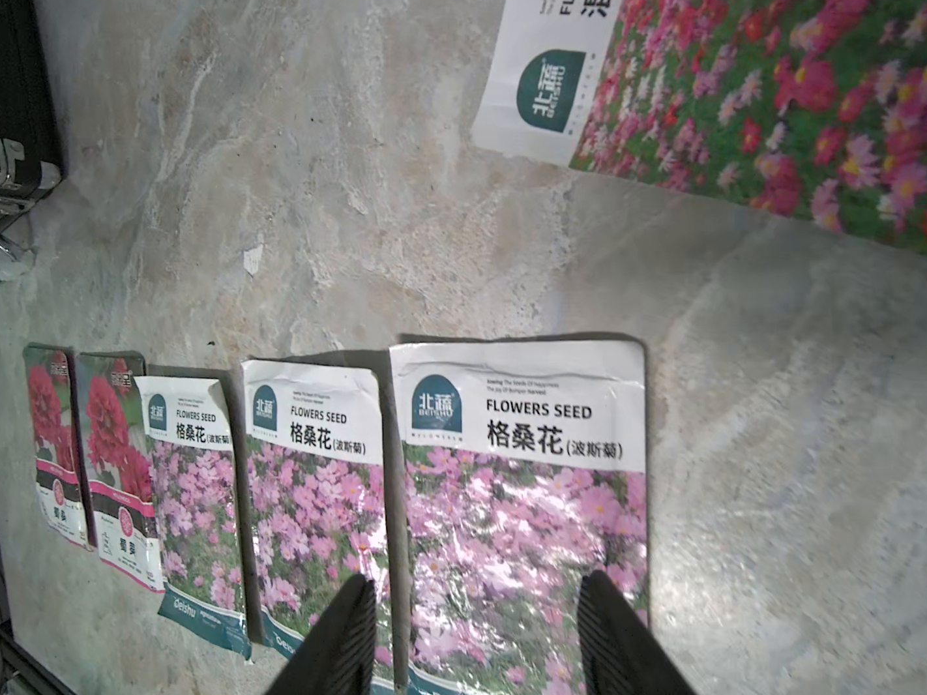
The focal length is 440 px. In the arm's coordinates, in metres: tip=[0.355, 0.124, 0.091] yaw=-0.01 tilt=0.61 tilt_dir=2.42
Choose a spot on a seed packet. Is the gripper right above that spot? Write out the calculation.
Seed packet: at (523, 433)
Going straight down, the gripper lands at: (575, 468)
Offset right in the picture ~ -0.022 m
Offset up in the picture ~ 0.011 m
Picture right, in the arm's axes = (cos(yaw), sin(yaw)) = (cos(-0.01), sin(-0.01)) = (1.000, -0.010)
Picture up, in the arm's axes = (-sin(yaw), cos(yaw)) = (0.010, 1.000)
Move = offset right * picture right + offset up * picture up = -0.022 * (1.000, -0.010) + 0.011 * (0.010, 1.000) = (-0.022, 0.011) m
Target = tip + move = (0.355, 0.124) + (-0.022, 0.011) = (0.333, 0.135) m
Distance to move = sqrt((-0.022)**2 + 0.011**2) = 0.025 m
Lined up (within 0.02 m)? 0.025 >= 0.02, so no
